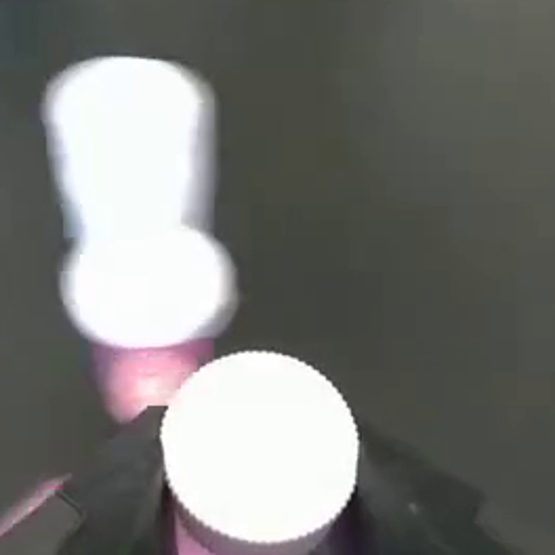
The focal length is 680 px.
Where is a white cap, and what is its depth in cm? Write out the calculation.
Pixel: (257, 419)
Opposite edges: (166, 476), (356, 438)
Size in the image = √((356 − 166)² + (476 − 438)²) = 194 px
Real size ≈ 2.5 cm
Distance from the camera = focal length × real size ÷ size in the image = 680 × 2.5 ÷ 194 = 8.8 cm
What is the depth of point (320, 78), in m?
0.25
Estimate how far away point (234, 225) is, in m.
0.22
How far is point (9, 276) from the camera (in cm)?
20.9
